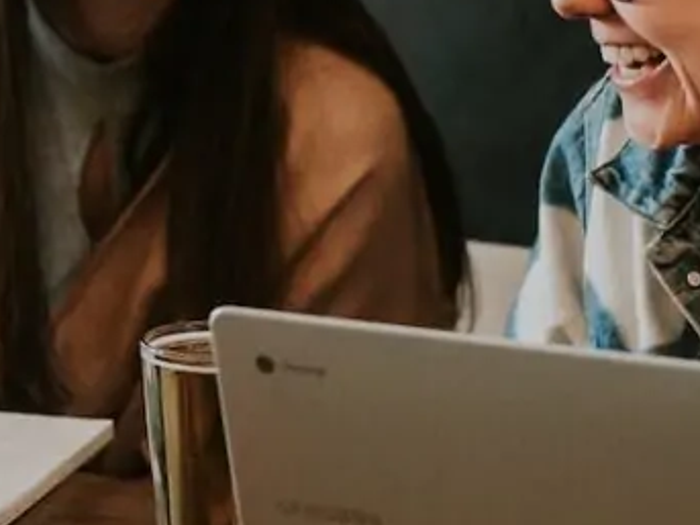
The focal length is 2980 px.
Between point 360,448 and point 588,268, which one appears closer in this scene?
point 360,448

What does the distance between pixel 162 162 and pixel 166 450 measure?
29.5 inches

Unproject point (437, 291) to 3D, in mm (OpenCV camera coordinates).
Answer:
(71, 23, 2472)

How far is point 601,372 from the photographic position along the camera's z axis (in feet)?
4.43

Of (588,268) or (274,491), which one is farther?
(588,268)

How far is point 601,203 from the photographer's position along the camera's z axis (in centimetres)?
203

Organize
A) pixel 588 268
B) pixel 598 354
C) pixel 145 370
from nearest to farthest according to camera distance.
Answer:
pixel 598 354
pixel 145 370
pixel 588 268

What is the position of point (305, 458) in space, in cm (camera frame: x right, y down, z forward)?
(-2, 9, 145)

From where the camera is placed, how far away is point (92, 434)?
1964 millimetres

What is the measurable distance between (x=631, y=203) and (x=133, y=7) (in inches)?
23.8

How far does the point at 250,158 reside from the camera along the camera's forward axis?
7.80ft

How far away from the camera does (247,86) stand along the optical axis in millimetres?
2380

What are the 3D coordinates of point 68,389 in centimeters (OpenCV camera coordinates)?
(-23, 10, 240)

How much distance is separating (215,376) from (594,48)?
3.18 ft

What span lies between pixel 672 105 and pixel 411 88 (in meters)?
0.61

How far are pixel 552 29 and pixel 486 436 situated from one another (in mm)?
1211

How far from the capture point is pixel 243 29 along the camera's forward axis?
7.84 feet

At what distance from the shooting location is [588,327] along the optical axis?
81.8 inches

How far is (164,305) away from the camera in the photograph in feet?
7.88

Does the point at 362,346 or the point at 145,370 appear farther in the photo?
the point at 145,370

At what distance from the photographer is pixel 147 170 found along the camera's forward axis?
7.97ft

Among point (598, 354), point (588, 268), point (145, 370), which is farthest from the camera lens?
point (588, 268)

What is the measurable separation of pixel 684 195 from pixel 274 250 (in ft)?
1.74
